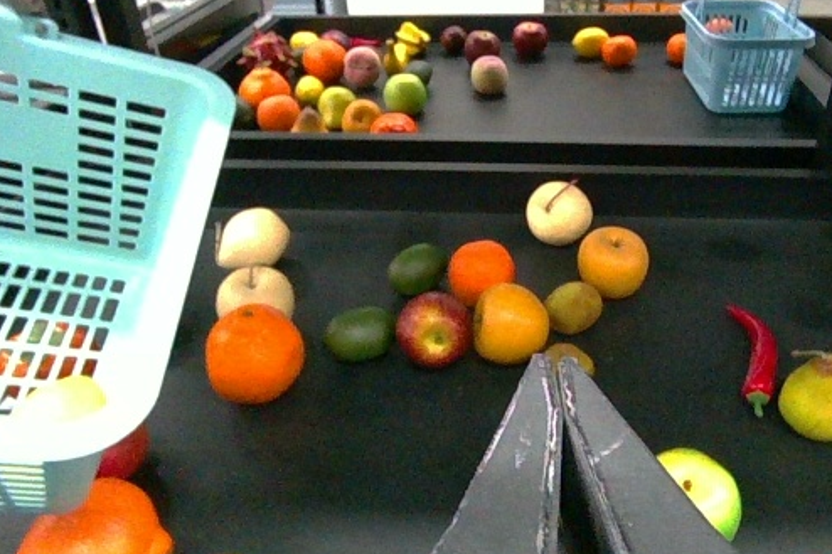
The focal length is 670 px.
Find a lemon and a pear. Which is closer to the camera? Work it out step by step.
Lemon: at (58, 399), depth ≈ 43.0 cm
Pear: at (822, 396), depth ≈ 60.7 cm
Comparison: 43.0 < 60.7
Answer: lemon
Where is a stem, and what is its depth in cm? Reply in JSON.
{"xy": [568, 186], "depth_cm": 93.2}
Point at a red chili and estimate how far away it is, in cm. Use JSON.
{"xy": [758, 352], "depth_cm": 70.1}
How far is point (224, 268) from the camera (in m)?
0.880
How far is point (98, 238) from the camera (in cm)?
54.2
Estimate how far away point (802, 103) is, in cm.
134.5
